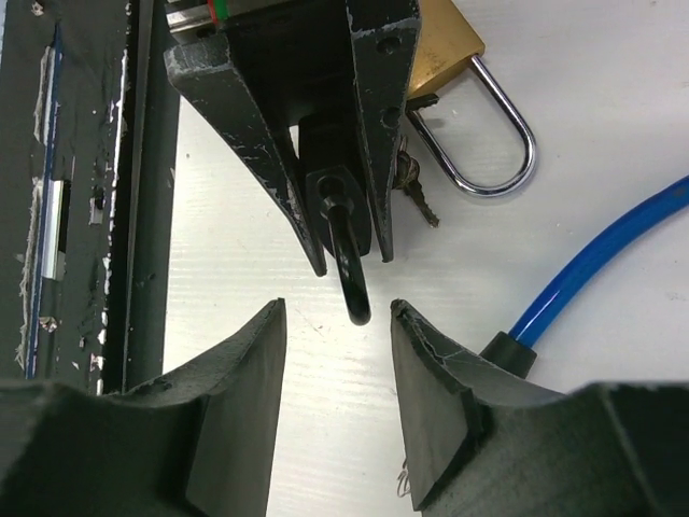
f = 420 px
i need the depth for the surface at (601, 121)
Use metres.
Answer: 0.205 m
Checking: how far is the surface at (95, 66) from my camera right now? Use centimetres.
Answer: 29.4 cm
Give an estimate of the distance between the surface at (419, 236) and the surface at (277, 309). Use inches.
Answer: 4.5 in
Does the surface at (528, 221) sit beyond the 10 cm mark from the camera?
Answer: Yes
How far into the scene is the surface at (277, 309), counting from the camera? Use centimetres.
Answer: 13.4 cm
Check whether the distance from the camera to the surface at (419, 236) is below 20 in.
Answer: Yes
